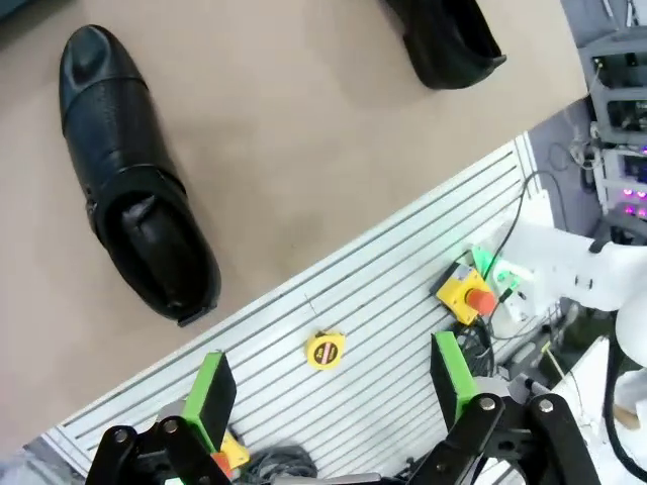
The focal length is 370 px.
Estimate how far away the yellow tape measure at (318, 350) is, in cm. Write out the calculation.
True size ≈ 6.0 cm
Edges: (305, 350), (343, 350)
Apparent size = 343 - 305 = 38 px
Distance from the camera = focal length * true size / apparent size = 370 * 6.0 / 38 = 58.4 cm
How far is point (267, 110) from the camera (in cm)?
33.0
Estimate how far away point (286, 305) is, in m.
0.54
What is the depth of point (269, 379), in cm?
55.3
